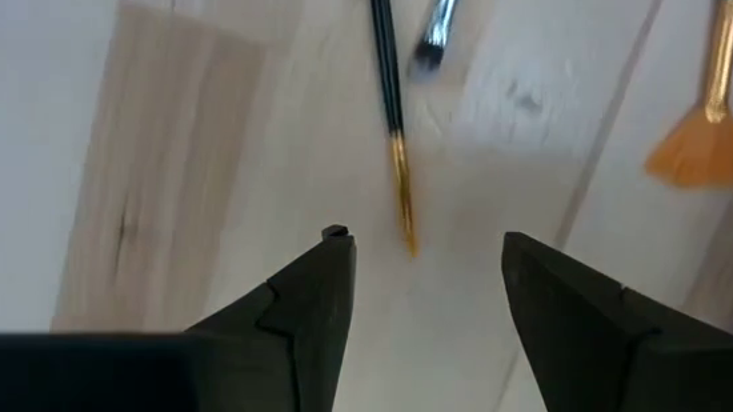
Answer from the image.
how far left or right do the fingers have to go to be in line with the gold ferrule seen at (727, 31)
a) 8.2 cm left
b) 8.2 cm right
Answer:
b
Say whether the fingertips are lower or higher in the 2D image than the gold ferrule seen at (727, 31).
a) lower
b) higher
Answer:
a
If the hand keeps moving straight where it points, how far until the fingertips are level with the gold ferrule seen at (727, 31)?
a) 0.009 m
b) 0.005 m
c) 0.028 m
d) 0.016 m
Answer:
c
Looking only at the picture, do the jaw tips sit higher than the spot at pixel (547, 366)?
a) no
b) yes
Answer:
b
